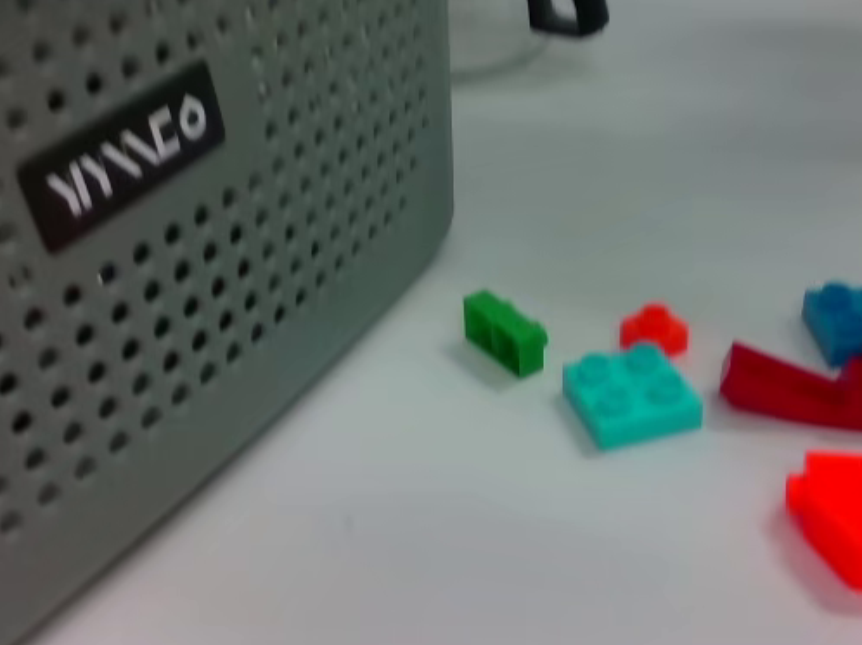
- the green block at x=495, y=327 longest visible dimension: 3.3 cm
